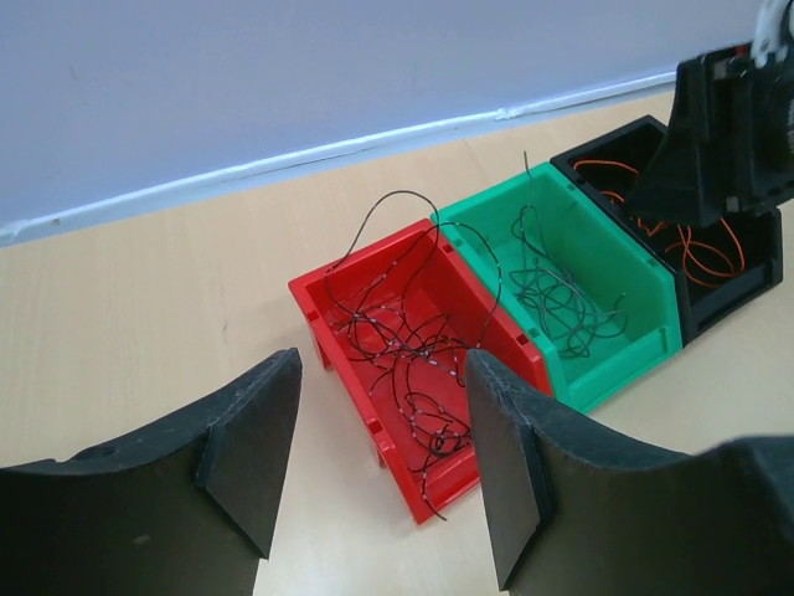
**Considering only horizontal position, should the green rectangular bin at (602, 332) be moved right or left to be centred in the frame?**
left

**The green rectangular bin at (602, 332): which way does the red rectangular bin at (444, 288) have to move to get there, right or left?**
right

**The black bin at (629, 145) stays where it is. Does the red rectangular bin at (444, 288) need to be moved left or right to reach it?**
right

